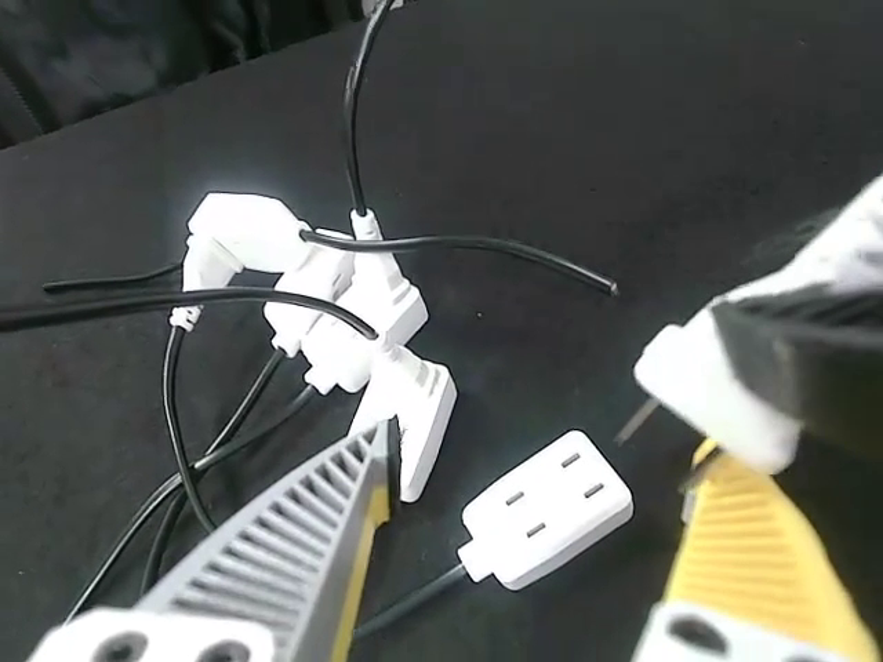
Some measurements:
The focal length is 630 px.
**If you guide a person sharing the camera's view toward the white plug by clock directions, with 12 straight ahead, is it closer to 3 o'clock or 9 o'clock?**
3 o'clock

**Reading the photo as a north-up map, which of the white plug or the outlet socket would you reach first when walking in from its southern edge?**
the outlet socket

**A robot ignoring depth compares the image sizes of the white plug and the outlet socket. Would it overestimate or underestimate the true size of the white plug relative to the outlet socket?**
overestimate

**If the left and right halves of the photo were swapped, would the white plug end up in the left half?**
yes

